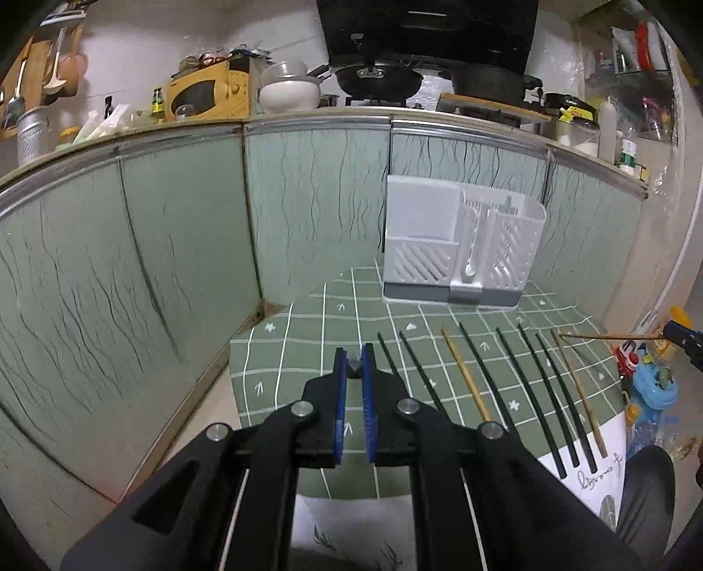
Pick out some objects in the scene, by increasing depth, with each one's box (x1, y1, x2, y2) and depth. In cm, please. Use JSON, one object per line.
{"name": "white bowl", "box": [259, 80, 321, 112], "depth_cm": 60.4}
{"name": "black cooking pot", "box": [440, 64, 542, 107], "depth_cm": 60.9}
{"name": "black cooking pot", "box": [336, 63, 423, 102], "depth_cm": 69.5}

